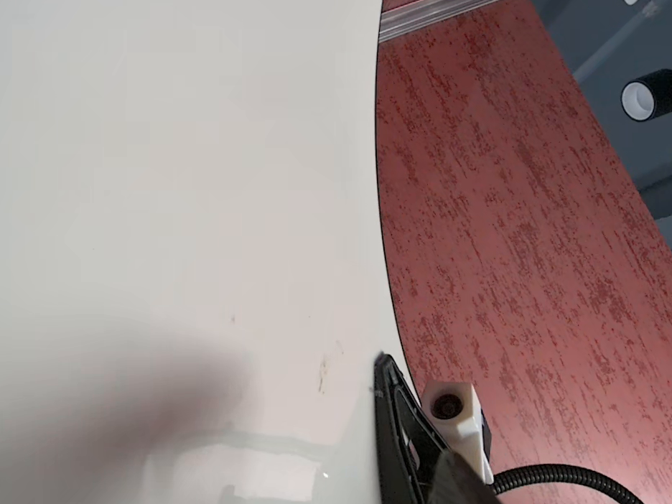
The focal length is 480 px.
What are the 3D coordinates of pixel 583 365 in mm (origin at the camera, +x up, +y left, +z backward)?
(-158, -375, -818)

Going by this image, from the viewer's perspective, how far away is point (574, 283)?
0.839 meters

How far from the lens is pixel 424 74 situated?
870mm

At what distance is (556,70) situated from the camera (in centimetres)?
90.3

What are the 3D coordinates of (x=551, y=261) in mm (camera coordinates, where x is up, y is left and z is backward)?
(-10, -344, -840)

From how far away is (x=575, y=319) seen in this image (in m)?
0.828

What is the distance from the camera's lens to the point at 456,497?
0.269 feet

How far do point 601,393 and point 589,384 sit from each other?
21mm

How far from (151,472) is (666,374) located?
0.920 meters

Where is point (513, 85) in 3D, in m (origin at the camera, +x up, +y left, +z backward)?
(0.282, -0.312, -0.888)

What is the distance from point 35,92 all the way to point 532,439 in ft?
2.789

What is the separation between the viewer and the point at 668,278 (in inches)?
33.84

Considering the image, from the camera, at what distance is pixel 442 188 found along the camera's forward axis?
83.9cm

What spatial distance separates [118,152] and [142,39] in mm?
15

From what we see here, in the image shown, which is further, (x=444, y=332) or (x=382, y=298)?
(x=444, y=332)

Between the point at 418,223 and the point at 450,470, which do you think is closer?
the point at 450,470

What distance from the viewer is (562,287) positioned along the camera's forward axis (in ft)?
2.739

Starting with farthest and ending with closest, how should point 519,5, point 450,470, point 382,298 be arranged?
point 519,5, point 382,298, point 450,470

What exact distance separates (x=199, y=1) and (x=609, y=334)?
0.893 m

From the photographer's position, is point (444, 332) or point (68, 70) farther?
point (444, 332)

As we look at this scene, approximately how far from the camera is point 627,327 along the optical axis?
0.837 meters

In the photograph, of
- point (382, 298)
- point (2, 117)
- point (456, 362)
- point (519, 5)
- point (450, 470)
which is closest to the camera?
point (2, 117)

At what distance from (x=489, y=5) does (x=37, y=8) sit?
3.295ft
